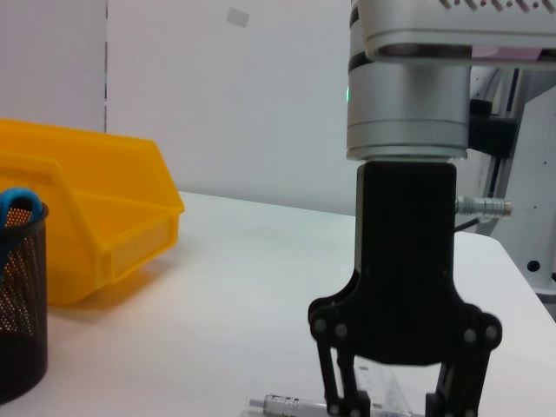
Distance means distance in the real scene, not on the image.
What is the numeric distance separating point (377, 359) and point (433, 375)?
17.3cm

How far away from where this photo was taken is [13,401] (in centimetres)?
30.8

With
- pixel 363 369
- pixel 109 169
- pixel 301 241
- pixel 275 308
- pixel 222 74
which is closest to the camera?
pixel 363 369

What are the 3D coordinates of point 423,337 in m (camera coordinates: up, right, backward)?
(-0.053, 0.064, -0.223)

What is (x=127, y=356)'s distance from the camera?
1.199 feet

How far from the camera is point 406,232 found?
0.216 meters

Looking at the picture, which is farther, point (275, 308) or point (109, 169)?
point (109, 169)

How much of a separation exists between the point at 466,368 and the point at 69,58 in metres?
0.665

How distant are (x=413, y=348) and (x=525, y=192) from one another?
179.5 centimetres

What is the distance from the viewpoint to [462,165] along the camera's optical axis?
2131mm

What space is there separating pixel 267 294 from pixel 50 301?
18.2 centimetres

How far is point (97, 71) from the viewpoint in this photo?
0.790m

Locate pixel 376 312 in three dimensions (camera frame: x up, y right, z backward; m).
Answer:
(-0.043, 0.044, -0.224)

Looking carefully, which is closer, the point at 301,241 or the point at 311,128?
the point at 301,241

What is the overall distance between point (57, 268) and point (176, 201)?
135mm

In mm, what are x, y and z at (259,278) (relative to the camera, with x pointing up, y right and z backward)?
(-67, -12, -521)

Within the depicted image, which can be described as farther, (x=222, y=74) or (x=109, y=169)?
(x=222, y=74)

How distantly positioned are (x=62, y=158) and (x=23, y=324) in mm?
255

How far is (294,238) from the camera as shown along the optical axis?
0.652 metres

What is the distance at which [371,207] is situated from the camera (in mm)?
216

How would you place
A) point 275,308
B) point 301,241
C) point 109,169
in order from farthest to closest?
point 301,241 → point 109,169 → point 275,308

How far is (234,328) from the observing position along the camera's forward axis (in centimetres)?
41.8

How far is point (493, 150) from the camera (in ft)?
6.020
